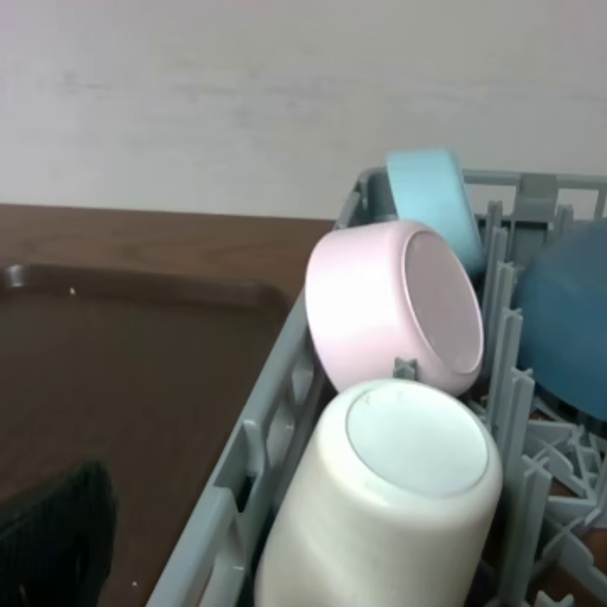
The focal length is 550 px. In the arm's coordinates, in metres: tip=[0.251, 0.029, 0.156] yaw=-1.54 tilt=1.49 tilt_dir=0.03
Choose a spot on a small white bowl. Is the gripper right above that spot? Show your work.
Small white bowl: at (390, 292)
Going straight down, the gripper lands: below the image
Offset right in the image ≈ 0.005 m
Offset up in the image ≈ 0.171 m
Image right, in the arm's axes = (cos(yaw), sin(yaw)) = (cos(-1.54), sin(-1.54)) = (0.031, -1.000)
Image up, in the arm's axes = (-sin(yaw), cos(yaw)) = (1.000, 0.031)
Move = offset right × image right + offset up × image up = 0.005 × (0.031, -1.000) + 0.171 × (1.000, 0.031) = (0.171, 0.000) m
Target = tip + move = (0.251, 0.029) + (0.171, 0.000) = (0.422, 0.029) m
Distance to move = √(0.171² + 0.000²) = 0.171 m
Lined up (within 0.02 m)? 0.171 ≥ 0.02, so no
